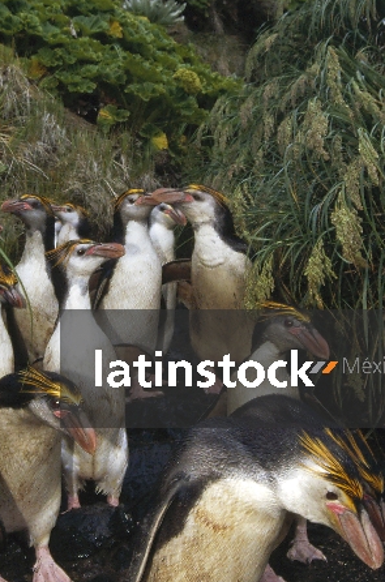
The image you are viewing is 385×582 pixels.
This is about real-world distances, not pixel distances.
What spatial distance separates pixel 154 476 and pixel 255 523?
1.32 metres

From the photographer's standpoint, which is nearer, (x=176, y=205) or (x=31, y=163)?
(x=176, y=205)

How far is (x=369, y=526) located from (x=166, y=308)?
2.40m

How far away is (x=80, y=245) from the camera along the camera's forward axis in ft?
11.2

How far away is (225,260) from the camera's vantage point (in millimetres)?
3889

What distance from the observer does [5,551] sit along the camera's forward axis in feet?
9.89

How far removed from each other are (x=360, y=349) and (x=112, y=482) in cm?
108

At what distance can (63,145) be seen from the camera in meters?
5.40

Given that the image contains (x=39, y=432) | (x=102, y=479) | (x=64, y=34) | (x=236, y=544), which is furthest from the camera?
(x=64, y=34)

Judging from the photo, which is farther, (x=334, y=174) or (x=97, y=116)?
(x=97, y=116)

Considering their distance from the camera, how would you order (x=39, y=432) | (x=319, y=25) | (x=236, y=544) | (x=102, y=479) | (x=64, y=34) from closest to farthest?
1. (x=236, y=544)
2. (x=39, y=432)
3. (x=102, y=479)
4. (x=319, y=25)
5. (x=64, y=34)

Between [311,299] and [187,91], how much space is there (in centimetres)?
329

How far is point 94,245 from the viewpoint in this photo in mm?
3366

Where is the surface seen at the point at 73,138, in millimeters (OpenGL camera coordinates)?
(-773, 989, -5519)

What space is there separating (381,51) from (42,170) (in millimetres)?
2106

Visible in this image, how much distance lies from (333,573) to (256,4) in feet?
26.8

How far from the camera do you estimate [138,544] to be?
2.32 metres

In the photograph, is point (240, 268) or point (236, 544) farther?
point (240, 268)

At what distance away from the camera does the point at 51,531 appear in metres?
3.08

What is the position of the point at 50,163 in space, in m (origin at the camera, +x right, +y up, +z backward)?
(-0.88, 0.79, -5.27)

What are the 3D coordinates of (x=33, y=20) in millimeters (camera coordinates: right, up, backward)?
(-1127, 1916, -5898)

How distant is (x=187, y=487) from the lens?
2279 mm

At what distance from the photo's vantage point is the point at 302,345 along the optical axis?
3008 mm
